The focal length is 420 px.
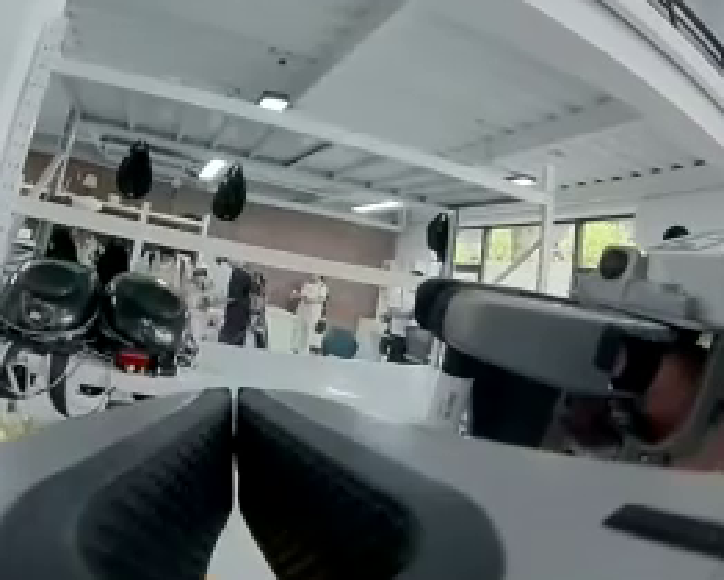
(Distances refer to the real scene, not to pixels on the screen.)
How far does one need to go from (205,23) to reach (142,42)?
26.46 inches

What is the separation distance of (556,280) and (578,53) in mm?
4129

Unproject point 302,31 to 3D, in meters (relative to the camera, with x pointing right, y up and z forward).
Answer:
(-0.296, 1.602, 2.283)

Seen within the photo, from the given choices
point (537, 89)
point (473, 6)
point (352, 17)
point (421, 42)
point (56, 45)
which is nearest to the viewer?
point (56, 45)

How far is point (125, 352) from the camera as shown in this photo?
1047 mm

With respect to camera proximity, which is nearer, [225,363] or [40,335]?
[40,335]

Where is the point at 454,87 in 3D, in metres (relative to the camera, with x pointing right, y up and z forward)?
(0.752, 1.451, 2.945)

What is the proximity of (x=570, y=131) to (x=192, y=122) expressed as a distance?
3033 mm

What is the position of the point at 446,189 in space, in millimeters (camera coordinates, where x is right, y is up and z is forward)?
(388, 436, 1895)

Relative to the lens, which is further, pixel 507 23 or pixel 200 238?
pixel 507 23

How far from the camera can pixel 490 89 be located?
292.7 centimetres

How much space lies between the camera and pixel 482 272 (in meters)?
6.531

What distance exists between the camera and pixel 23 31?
0.688m

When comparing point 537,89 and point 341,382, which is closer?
point 341,382

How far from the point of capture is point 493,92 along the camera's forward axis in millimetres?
2974

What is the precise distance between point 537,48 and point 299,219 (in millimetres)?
4287

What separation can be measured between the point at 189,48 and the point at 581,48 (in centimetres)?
252.3

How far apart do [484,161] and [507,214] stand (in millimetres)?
2274

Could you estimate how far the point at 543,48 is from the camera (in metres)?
1.914

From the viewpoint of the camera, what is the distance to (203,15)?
2081 millimetres

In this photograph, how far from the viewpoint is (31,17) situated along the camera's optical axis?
2.277 feet

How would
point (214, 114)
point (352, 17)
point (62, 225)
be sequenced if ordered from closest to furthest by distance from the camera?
point (214, 114) → point (62, 225) → point (352, 17)

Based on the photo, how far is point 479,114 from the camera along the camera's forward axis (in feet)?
11.093
